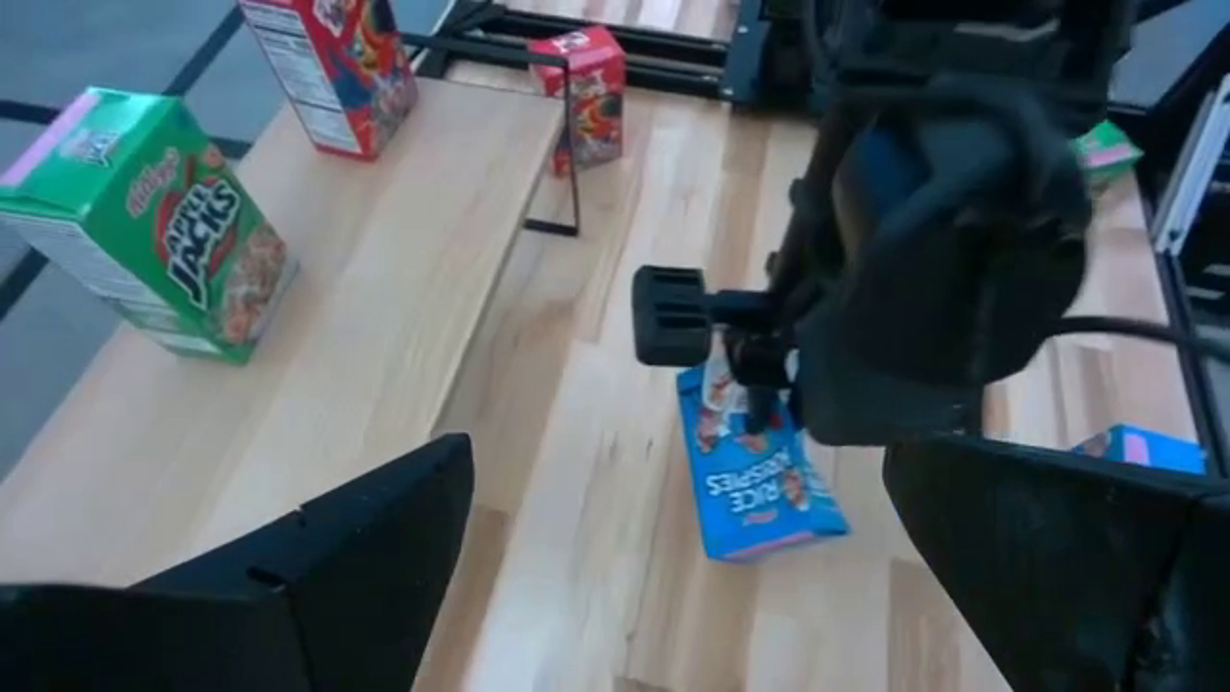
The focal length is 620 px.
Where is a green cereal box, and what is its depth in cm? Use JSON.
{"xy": [125, 200], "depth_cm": 24.5}
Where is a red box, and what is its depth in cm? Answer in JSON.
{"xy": [331, 39], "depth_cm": 34.0}
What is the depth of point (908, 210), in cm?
16.6
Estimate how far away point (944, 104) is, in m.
0.181
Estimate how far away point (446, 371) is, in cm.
33.7
